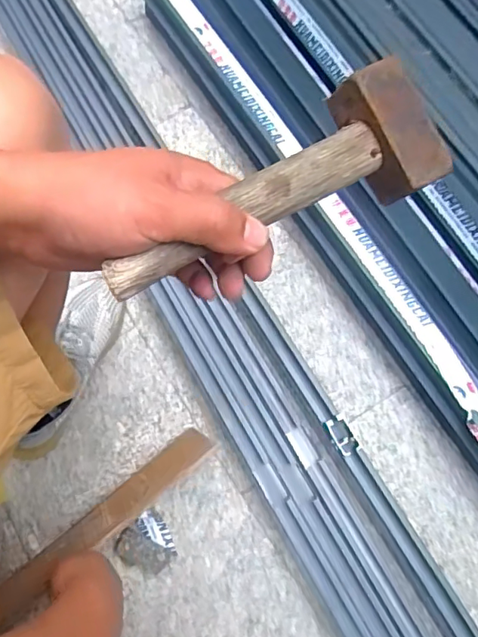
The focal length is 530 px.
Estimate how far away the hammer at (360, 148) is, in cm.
30.5
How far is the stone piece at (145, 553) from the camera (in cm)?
72.9
